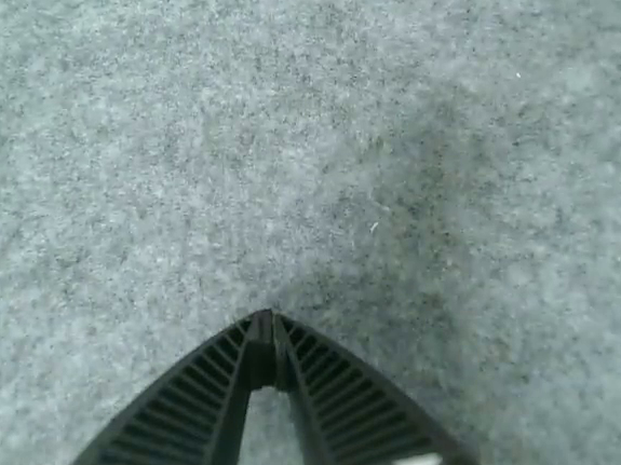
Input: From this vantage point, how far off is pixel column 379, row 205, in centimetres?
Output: Approx. 17.1 cm.
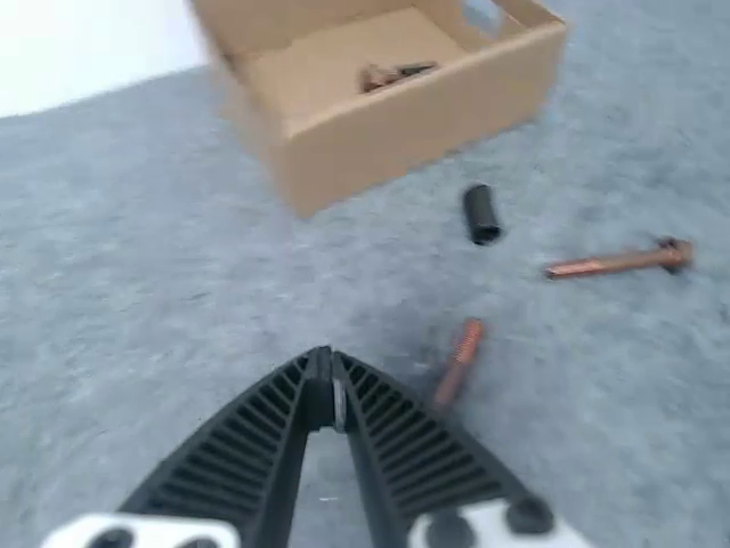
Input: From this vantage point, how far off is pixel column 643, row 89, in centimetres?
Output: Approx. 37.5 cm.
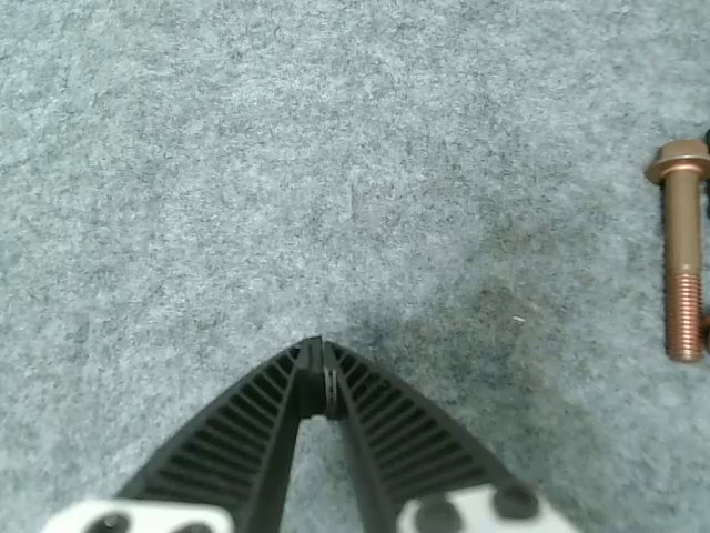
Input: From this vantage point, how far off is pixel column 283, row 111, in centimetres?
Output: Approx. 20.4 cm.
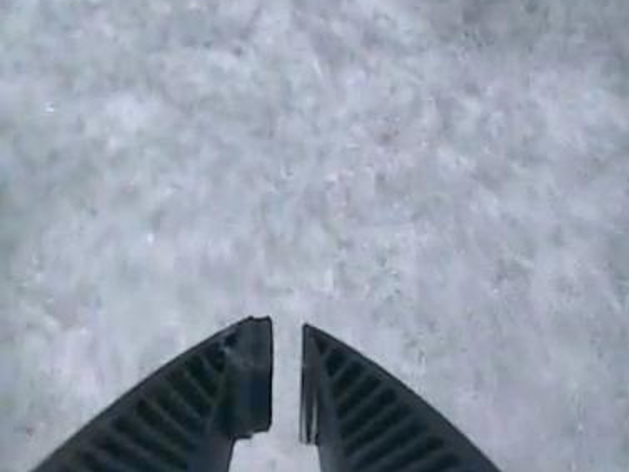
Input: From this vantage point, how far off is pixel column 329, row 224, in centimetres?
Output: Approx. 22.3 cm.
